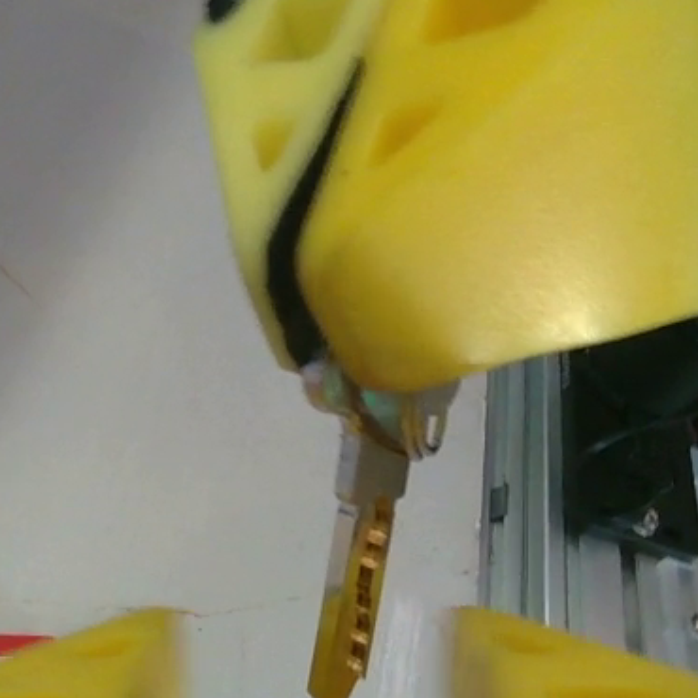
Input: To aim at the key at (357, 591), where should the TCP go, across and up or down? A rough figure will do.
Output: 0 cm right and 2 cm up.
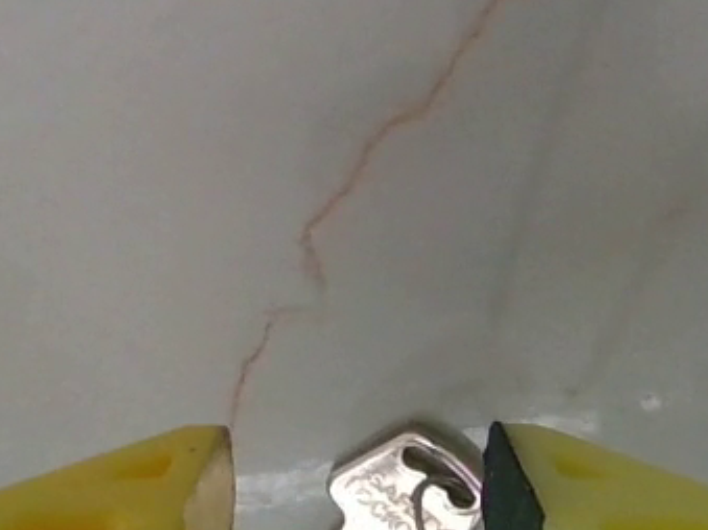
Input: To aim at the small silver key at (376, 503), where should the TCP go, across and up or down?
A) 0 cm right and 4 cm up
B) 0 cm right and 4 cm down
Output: B
